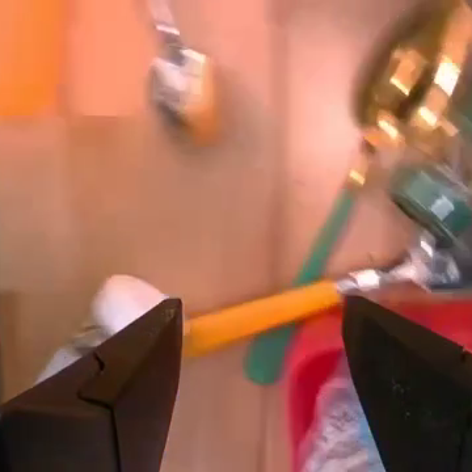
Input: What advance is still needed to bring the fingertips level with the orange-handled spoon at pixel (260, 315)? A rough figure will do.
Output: 10 cm
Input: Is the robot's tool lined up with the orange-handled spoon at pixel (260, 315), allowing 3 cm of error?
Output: no
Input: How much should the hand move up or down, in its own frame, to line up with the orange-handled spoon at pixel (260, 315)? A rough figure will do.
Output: down 6 cm
